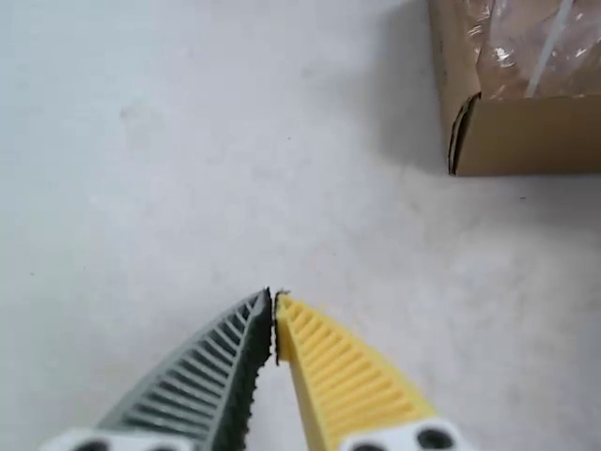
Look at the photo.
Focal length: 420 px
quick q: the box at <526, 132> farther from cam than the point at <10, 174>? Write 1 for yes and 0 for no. 0
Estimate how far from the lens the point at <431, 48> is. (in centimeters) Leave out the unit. 26.2
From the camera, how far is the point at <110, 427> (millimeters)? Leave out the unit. 80
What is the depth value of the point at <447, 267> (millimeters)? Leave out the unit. 190
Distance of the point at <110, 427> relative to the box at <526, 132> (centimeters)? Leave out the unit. 18.2
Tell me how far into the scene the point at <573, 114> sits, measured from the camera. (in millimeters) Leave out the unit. 168
